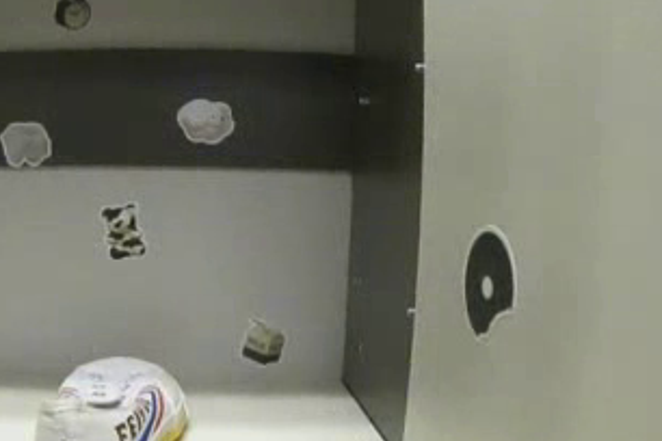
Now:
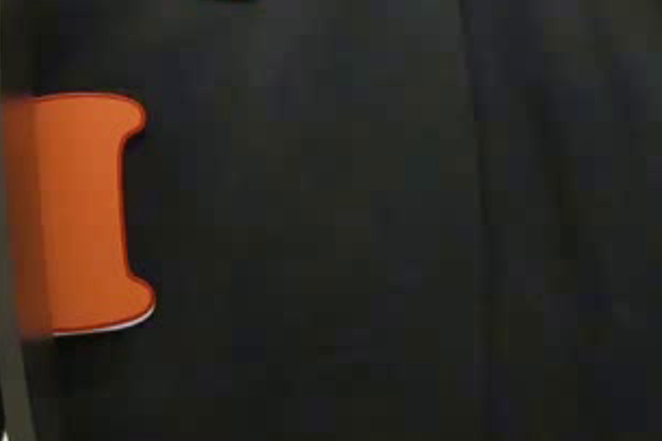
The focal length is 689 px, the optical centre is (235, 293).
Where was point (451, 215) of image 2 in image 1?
out of view
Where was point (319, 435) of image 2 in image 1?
out of view
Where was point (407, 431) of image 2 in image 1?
out of view
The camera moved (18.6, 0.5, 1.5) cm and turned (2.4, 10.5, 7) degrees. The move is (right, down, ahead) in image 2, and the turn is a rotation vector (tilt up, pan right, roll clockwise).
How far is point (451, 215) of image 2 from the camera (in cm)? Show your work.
Match in image 1: out of view, so can't triangulate
Depth ~ 86.5 cm
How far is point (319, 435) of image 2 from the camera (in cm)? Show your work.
Match in image 1: out of view, so can't triangulate
Depth ~ 86.1 cm
